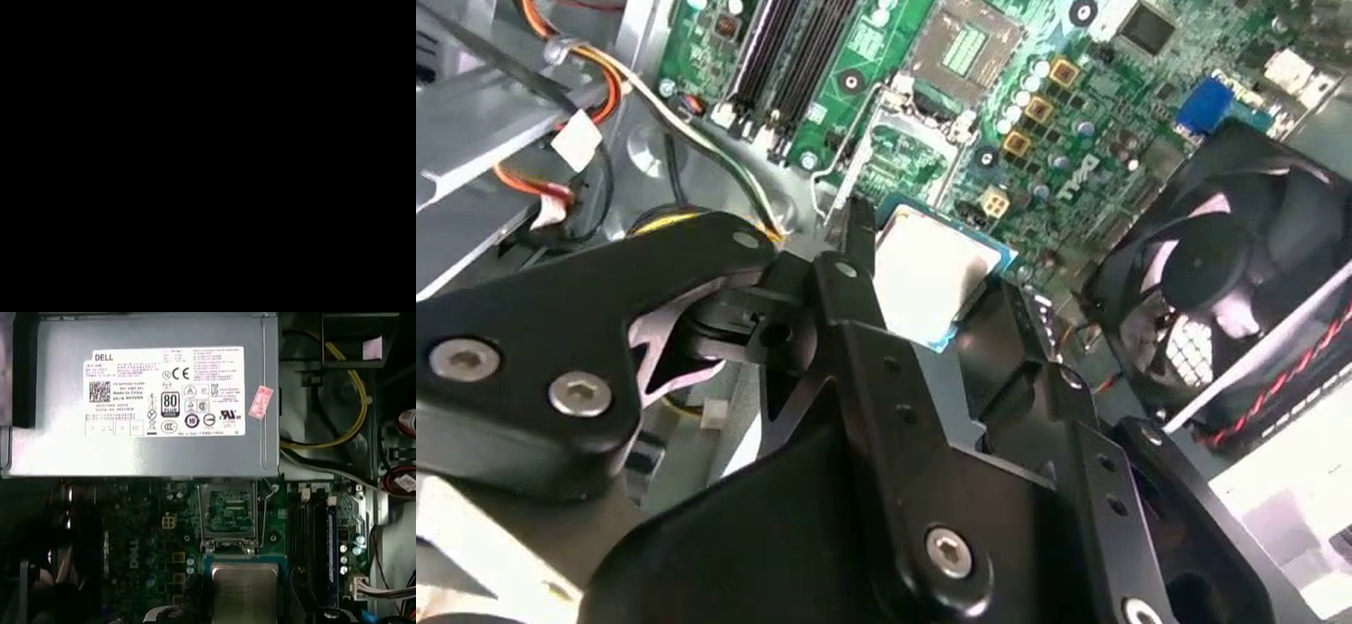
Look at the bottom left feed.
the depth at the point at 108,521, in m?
0.314 meters.
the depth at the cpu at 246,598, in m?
0.156 meters.
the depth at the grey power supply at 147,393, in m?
0.167 meters.
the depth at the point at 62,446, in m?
0.171 meters.
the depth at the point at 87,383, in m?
0.169 meters.
